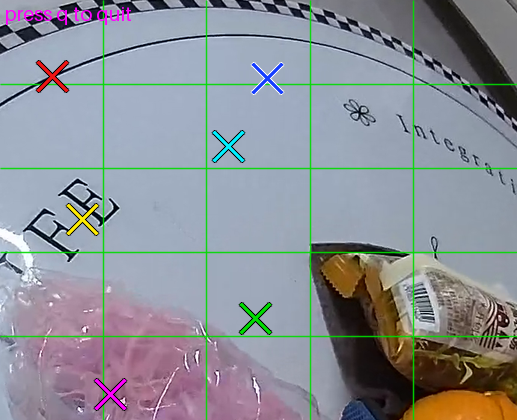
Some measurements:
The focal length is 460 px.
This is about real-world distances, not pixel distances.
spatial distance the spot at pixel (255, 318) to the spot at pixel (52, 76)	6.2 in.
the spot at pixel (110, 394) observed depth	4.7 in.
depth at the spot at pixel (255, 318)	7.3 in.
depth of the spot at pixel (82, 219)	7.0 in.
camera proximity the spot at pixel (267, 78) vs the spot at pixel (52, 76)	The spot at pixel (52, 76).
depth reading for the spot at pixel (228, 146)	9.2 in.
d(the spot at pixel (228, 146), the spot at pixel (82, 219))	3.4 in.
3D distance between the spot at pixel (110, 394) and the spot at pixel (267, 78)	8.5 in.
